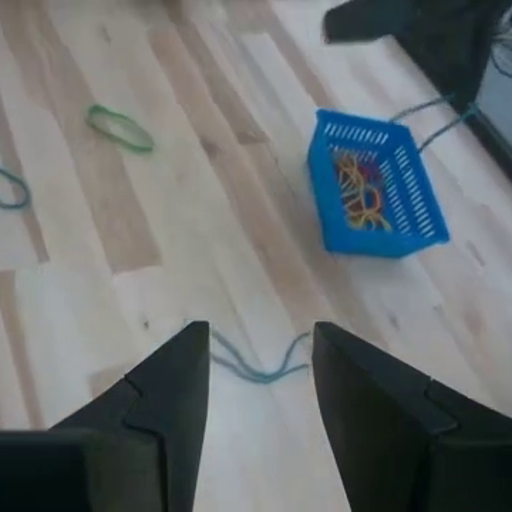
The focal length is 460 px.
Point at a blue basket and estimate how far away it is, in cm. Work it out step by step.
Pixel: (377, 141)
Edge pixels: (314, 193), (424, 170)
Size in pixels = √((424 − 314)² + (193 − 170)²) = 112 px
True size ≈ 11.9 cm
Depth = focal length × true size ÷ size in pixels = 460 × 11.9 ÷ 112 = 48.9 cm
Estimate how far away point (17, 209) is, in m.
0.389
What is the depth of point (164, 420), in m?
0.062
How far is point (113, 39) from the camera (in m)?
0.533
